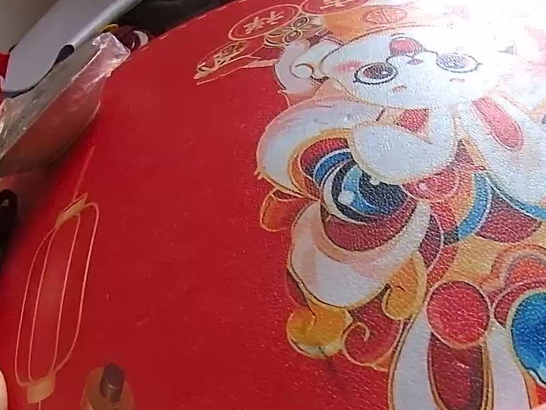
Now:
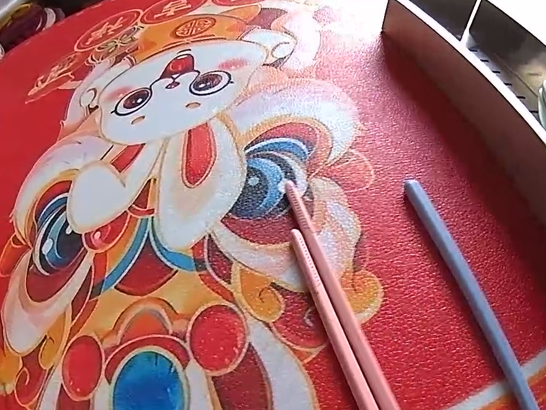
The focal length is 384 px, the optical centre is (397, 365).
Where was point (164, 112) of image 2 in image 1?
[427, 84]
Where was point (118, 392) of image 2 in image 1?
[518, 334]
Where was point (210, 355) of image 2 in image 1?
out of view
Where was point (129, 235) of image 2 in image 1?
[468, 188]
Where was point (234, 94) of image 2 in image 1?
[494, 74]
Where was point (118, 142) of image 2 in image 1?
[389, 106]
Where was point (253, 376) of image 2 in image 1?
out of view
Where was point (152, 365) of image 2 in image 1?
out of view
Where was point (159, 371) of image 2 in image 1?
out of view
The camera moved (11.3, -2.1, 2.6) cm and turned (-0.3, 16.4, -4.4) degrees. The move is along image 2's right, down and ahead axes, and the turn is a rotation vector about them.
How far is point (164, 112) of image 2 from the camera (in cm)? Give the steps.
Match in image 1: (427, 84)
Lens distortion: too large to triangulate
Depth by eye ≈ 15.3 cm
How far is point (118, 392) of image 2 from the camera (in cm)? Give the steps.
Match in image 1: (518, 334)
Lens distortion: too large to triangulate
Depth by eye ≈ 11.9 cm
